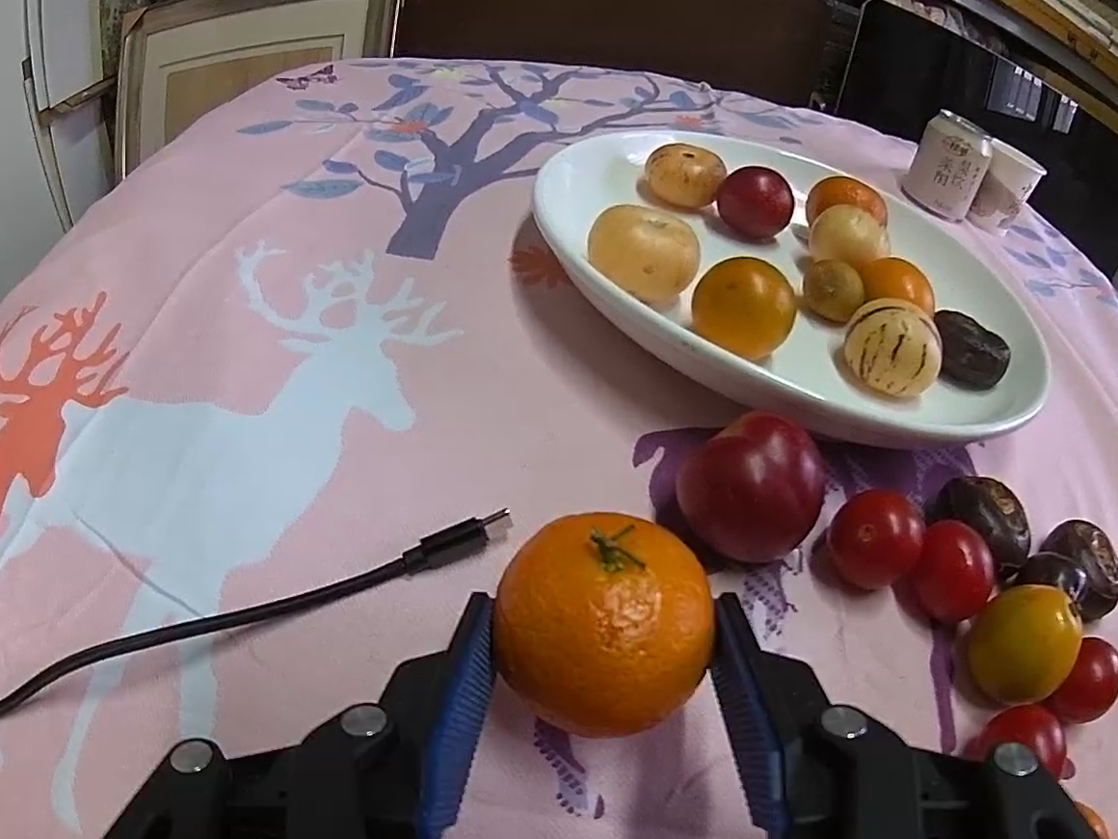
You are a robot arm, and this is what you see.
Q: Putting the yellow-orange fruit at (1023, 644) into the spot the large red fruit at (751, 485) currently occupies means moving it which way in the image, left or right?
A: left
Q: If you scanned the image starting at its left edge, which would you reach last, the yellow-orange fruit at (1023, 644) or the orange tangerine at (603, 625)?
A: the yellow-orange fruit
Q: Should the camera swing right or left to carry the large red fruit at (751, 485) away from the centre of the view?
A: left
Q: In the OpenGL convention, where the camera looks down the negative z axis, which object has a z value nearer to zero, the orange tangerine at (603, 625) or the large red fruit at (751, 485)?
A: the orange tangerine
